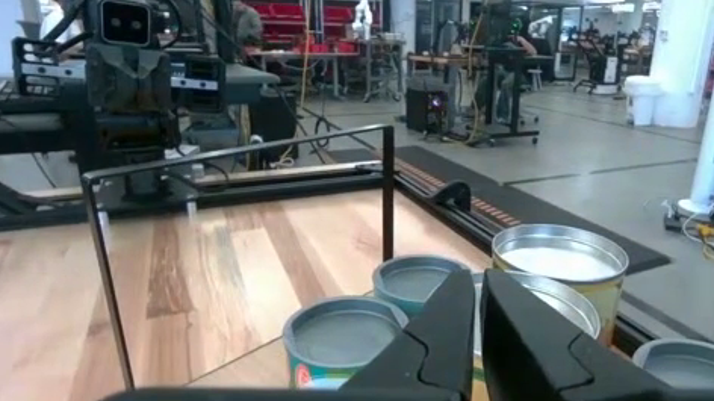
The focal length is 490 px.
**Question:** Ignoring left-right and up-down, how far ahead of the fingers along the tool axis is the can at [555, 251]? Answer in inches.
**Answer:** 5.2

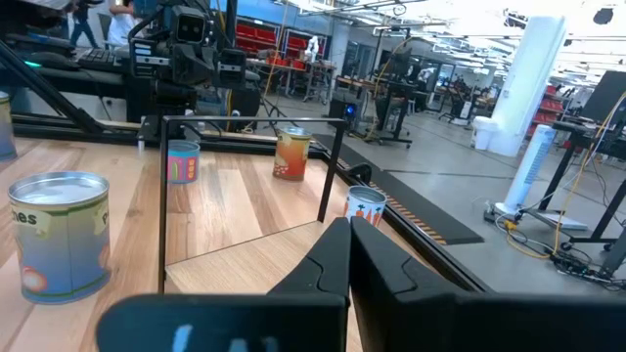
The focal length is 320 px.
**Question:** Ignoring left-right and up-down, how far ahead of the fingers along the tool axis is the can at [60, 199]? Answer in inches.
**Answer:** 5.5

